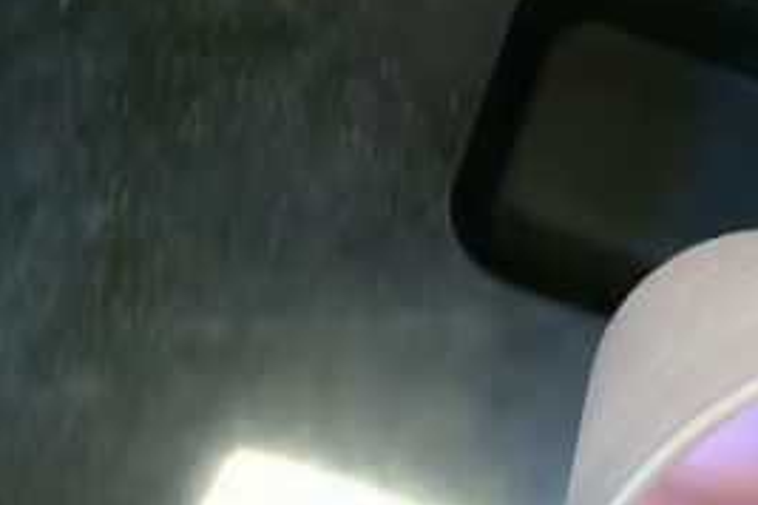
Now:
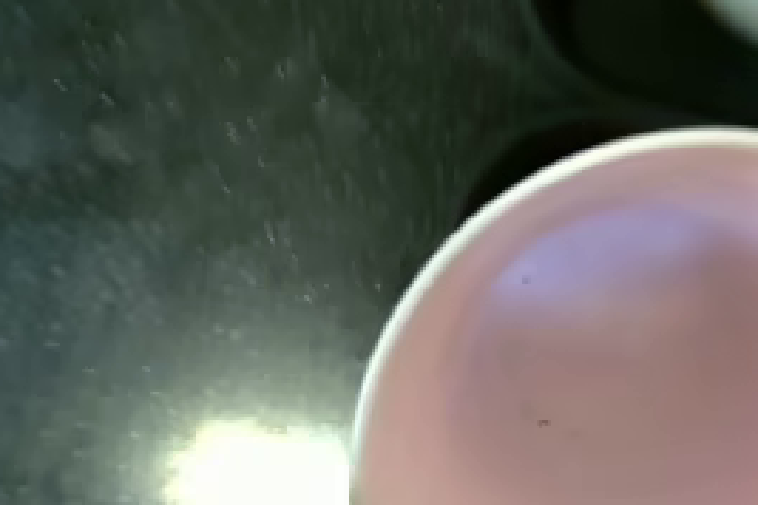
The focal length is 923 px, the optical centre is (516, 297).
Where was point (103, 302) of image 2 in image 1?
[261, 120]
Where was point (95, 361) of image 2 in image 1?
[252, 160]
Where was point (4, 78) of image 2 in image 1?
out of view
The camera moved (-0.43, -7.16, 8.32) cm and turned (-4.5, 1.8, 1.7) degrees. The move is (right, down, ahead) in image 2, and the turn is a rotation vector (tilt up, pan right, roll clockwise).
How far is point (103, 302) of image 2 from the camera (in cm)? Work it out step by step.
In image 1: (261, 120)
Lens distortion: small
With the camera's turn undone = (261, 120) rotated by (4.5, -1.8, -1.7) degrees = (218, 50)
Parallax in y = 50 - 302 = -252 px
Pixels from centre = 50 - 297 = -247 px
Depth = (focal length × move down - pixels from centre × move ahead) / parallax = (923 × (-7.16) - (-247) × 8.32) / (-252) = (-6608.68 - (-2055.04)) / (-252) = -4553.64 / (-252) = 18.1 cm
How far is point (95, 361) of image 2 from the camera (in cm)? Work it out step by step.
In image 1: (252, 160)
Lens distortion: small
With the camera's turn undone = (252, 160) rotated by (4.5, -1.8, -1.7) degrees = (211, 92)
Parallax in y = 92 - 361 = -269 px
Pixels from centre = 92 - 297 = -205 px
Depth = (focal length × move down - pixels from centre × move ahead) / parallax = (923 × (-7.16) - (-205) × 8.32) / (-269) = (-6608.68 - (-1705.6)) / (-269) = -4903.08 / (-269) = 18.2 cm
